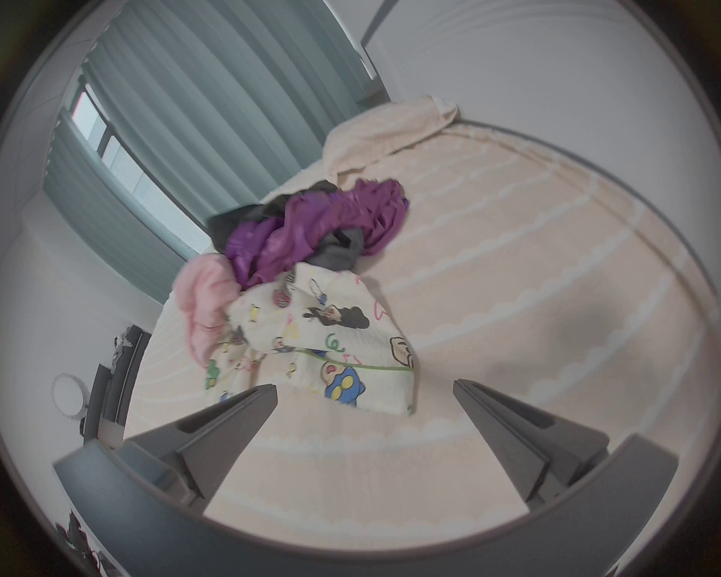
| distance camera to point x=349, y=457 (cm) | 14 |
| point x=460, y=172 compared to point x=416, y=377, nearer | point x=416, y=377 |
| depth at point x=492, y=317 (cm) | 15 |
